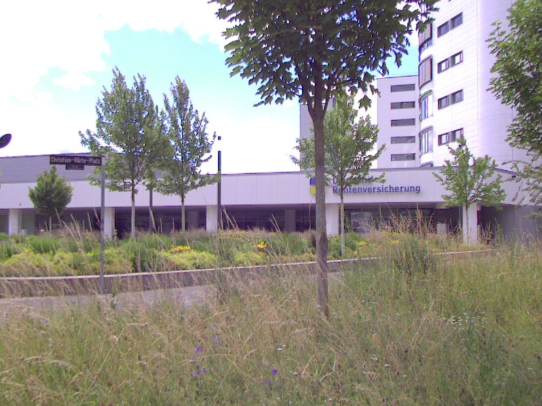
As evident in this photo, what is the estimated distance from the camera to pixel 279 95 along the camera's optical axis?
6468mm

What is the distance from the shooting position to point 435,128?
55.0 metres

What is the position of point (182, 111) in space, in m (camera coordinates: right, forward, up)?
(-3.66, 23.14, 3.61)

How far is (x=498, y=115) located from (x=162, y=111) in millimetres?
33422

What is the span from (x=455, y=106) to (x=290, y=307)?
4910 cm

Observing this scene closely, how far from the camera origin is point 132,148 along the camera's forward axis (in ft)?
66.9

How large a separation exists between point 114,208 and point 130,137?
102 ft

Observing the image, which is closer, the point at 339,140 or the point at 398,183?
the point at 339,140

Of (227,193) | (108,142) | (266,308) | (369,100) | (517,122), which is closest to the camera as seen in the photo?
(369,100)

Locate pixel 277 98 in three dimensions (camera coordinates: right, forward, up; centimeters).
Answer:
(5, 641, 112)

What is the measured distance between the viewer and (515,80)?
41.1ft

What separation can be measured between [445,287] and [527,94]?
6.95 meters

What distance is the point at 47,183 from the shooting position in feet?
132

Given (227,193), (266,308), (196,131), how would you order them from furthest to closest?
(227,193) → (196,131) → (266,308)

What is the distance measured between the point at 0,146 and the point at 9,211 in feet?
53.5

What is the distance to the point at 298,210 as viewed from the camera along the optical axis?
56.9 metres

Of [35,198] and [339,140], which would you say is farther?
[35,198]

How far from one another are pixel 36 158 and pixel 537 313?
60392 mm

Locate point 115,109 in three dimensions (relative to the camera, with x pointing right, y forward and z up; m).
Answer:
(-5.52, 19.70, 3.19)

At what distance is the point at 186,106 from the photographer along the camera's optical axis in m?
23.1

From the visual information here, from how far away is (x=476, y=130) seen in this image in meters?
49.4

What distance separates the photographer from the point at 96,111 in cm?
2115

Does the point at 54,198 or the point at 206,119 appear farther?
the point at 54,198
